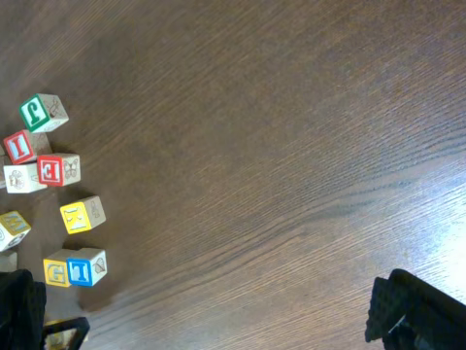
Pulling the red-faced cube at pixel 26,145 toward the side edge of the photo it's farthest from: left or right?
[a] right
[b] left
a
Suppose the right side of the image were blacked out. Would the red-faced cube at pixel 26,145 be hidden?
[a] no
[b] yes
a
